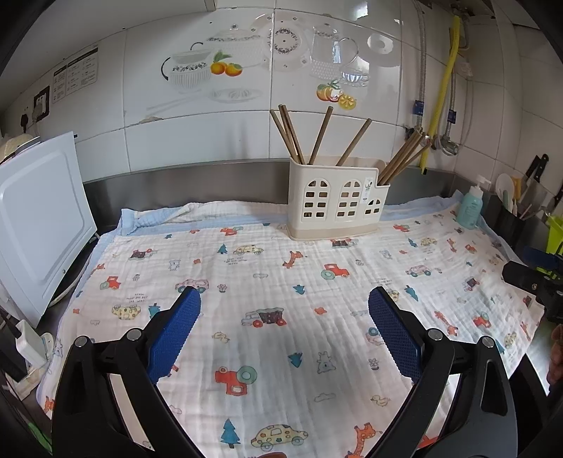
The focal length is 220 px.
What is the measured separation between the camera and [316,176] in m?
0.333

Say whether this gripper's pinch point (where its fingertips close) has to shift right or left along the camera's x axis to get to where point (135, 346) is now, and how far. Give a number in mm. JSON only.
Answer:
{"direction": "left", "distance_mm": 55}

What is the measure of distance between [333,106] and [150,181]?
438mm

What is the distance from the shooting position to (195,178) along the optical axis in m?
0.425

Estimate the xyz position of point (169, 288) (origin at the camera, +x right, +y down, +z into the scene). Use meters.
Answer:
(-0.167, 0.088, 0.275)

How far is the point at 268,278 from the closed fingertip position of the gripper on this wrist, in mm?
185

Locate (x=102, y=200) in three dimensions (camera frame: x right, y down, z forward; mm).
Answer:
(-444, -67, 388)

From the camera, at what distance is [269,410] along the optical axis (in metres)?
0.152

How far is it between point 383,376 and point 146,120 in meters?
0.588

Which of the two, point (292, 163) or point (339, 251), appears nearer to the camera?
point (292, 163)

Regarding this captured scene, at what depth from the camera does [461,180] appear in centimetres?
54.3

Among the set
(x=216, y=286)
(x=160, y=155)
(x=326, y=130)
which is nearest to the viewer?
(x=216, y=286)

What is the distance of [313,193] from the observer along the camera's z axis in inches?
13.84

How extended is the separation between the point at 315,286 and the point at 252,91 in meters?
0.386

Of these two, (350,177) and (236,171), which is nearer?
(350,177)

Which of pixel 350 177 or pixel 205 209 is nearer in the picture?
pixel 350 177

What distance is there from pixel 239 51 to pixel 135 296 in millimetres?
478

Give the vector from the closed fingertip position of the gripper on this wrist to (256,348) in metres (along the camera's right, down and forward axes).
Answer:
(-0.031, 0.100, 0.084)

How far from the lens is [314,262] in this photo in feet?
1.135

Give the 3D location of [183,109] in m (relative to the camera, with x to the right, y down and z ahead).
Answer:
(-0.207, -0.244, 0.364)

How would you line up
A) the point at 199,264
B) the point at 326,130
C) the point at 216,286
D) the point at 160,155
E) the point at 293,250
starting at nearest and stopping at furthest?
the point at 216,286 → the point at 199,264 → the point at 293,250 → the point at 160,155 → the point at 326,130

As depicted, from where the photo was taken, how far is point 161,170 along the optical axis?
39.9 centimetres

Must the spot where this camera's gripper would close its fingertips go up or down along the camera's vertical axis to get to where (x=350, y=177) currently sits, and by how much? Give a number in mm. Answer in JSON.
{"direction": "up", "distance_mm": 118}

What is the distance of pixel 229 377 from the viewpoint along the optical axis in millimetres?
180

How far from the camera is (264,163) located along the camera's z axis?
0.438 m

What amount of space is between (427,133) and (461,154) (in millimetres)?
206

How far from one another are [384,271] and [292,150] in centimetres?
25.3
